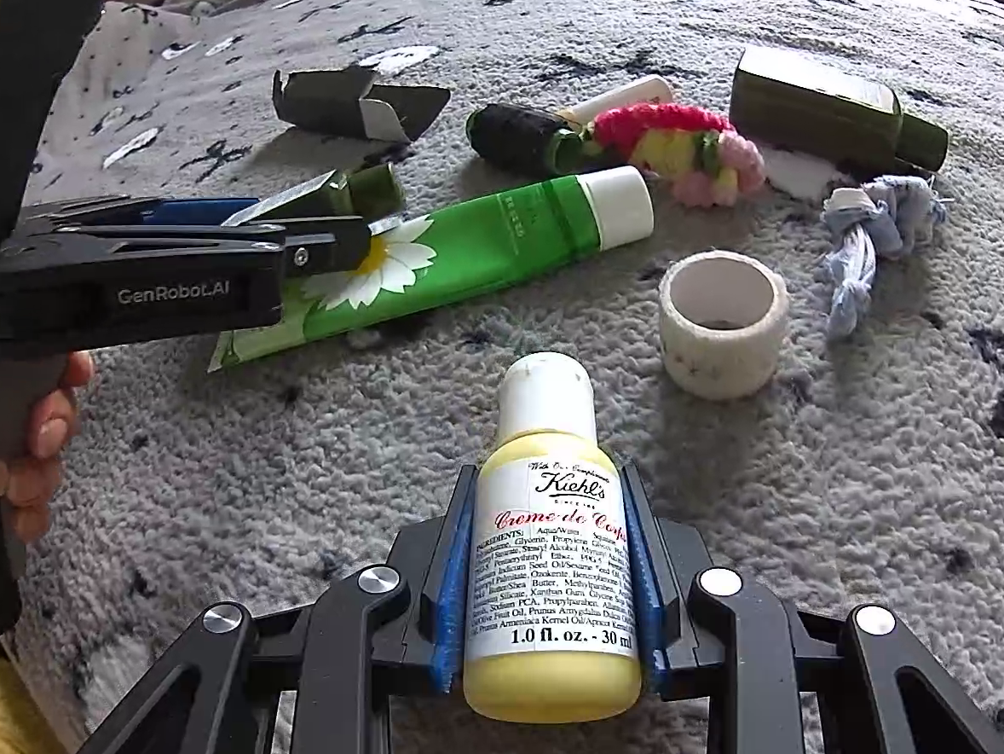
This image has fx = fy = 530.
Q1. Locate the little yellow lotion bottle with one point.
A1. (553,562)

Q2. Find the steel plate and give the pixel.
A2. The camera can't see the steel plate from here.

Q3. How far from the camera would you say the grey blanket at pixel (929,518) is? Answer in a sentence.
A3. I'd estimate 0.101 m.

